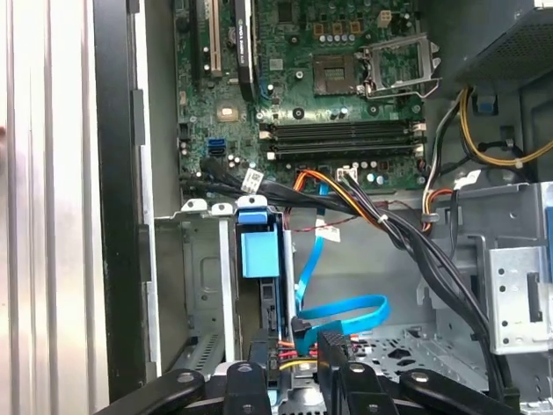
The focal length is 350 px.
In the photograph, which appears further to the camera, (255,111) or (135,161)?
(255,111)

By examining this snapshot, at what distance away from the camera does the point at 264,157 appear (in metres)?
0.351

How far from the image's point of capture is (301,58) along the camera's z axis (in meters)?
0.357

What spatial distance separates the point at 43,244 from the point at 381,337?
14.50 inches

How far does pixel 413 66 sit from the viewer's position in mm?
352

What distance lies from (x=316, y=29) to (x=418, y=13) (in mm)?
107

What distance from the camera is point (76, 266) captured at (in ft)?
1.197

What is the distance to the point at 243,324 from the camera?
21.1 centimetres

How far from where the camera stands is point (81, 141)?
1.217 feet

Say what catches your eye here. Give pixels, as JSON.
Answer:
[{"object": "blue flat cable", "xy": [368, 321]}]

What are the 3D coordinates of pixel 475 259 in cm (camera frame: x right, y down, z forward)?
(20.2, 5.3, 35.4)

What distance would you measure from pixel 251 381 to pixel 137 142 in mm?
148

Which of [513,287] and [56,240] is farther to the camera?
[56,240]

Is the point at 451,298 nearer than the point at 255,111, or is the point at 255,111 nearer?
the point at 451,298

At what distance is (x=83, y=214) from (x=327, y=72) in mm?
295

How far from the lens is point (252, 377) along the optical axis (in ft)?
0.330

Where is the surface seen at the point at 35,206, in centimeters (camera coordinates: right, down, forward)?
(-25.8, -0.1, 36.7)

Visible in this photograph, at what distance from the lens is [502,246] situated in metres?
0.240
